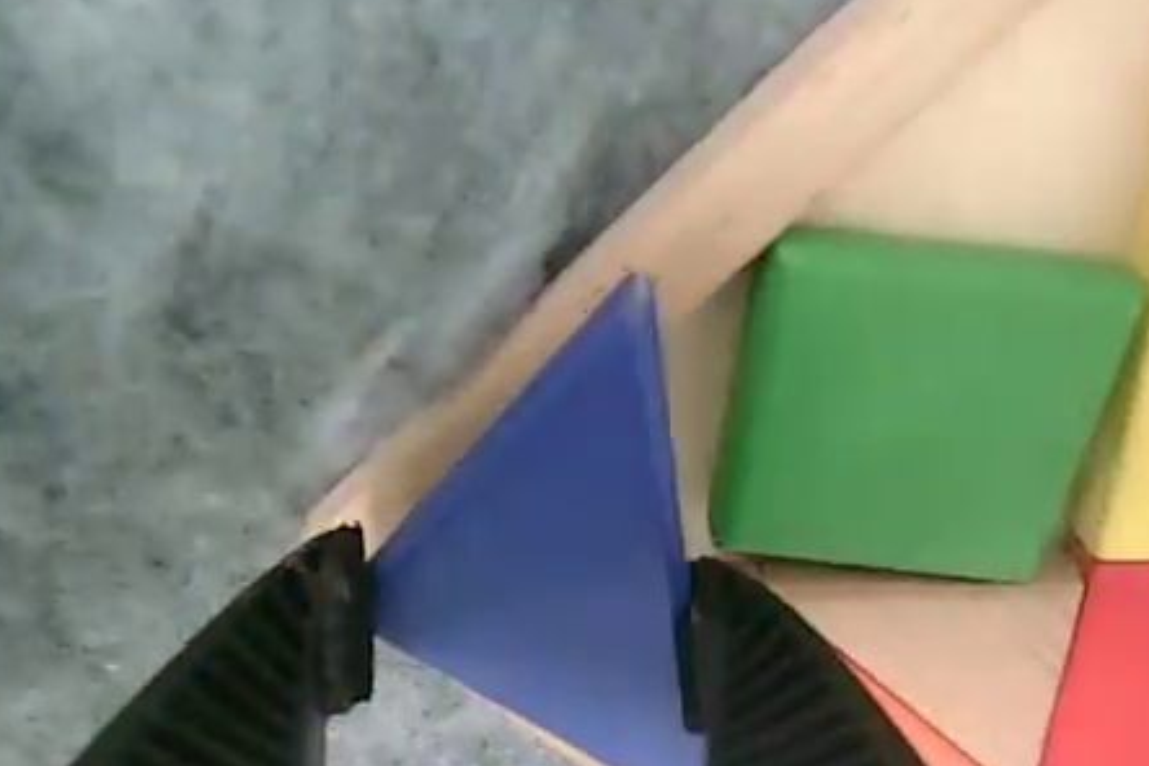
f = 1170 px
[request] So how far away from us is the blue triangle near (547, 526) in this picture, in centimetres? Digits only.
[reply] 11.5
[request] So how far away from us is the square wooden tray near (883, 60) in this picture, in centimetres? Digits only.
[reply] 10.4
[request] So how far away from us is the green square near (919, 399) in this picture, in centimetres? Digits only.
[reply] 11.7
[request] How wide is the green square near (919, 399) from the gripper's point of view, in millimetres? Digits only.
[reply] 36
